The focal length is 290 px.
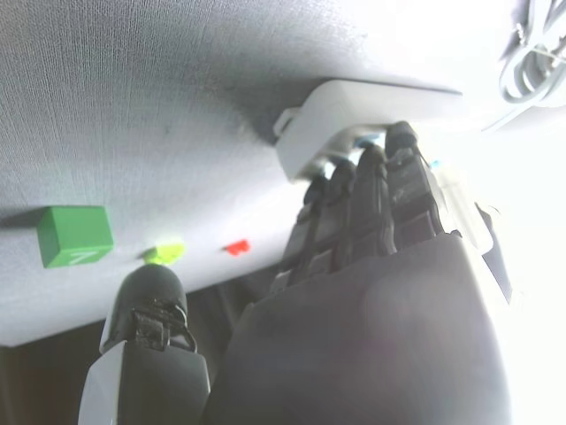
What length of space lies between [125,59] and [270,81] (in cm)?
5.6

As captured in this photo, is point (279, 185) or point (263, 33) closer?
point (263, 33)

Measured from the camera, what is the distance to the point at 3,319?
286mm

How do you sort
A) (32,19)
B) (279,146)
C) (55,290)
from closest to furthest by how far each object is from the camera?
1. (32,19)
2. (279,146)
3. (55,290)

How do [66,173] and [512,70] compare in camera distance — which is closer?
[66,173]

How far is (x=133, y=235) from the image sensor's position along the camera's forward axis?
22.1 centimetres

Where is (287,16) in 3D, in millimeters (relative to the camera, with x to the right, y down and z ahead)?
(-4, -70, 98)

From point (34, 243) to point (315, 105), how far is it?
0.183m

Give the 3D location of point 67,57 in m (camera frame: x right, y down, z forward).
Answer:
(-0.068, -0.048, 0.081)

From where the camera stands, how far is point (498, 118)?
301 millimetres

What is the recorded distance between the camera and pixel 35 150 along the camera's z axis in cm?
10.7

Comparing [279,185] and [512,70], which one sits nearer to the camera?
[512,70]

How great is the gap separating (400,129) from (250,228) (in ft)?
0.818

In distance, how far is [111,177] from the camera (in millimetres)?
143

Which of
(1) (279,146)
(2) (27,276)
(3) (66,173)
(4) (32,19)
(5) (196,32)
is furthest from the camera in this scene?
(2) (27,276)

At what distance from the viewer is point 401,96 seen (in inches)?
6.33

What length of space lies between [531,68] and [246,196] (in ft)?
0.697

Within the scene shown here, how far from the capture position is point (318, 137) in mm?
139

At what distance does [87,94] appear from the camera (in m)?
0.095

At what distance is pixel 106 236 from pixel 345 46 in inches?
6.06

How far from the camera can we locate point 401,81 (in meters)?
0.163

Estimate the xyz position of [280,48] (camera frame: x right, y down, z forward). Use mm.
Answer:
(-7, -66, 110)
